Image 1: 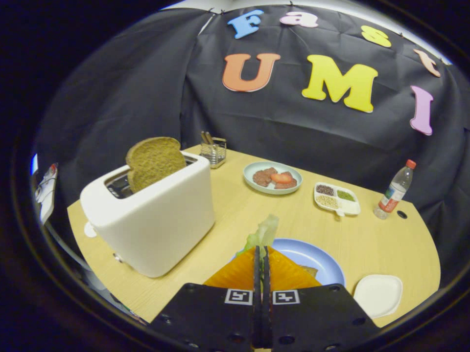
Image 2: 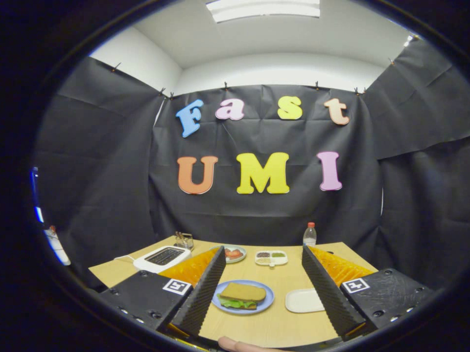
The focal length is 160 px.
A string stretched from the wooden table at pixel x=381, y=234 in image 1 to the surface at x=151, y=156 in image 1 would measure 0.572 metres.
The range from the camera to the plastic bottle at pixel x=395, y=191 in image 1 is 0.282 metres.
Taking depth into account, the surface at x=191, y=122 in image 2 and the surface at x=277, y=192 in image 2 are 0.934 metres apart.
